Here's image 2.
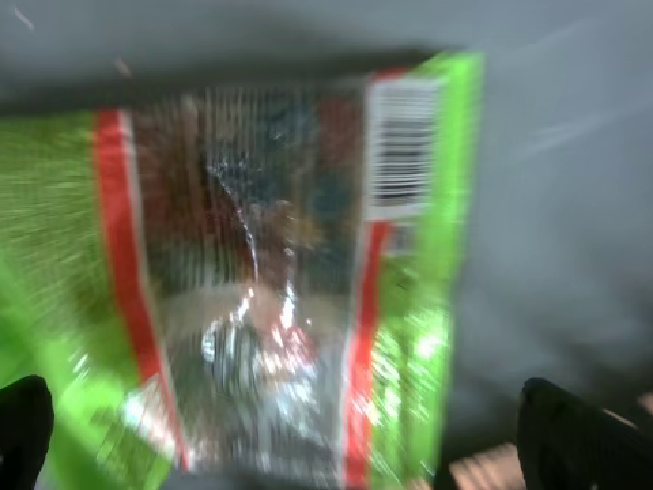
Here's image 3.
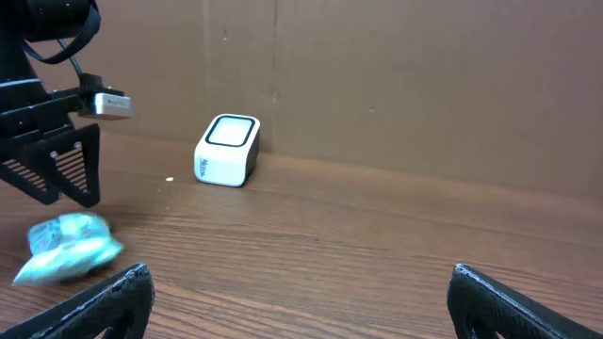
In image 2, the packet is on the left.
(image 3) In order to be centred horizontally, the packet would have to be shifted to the right.
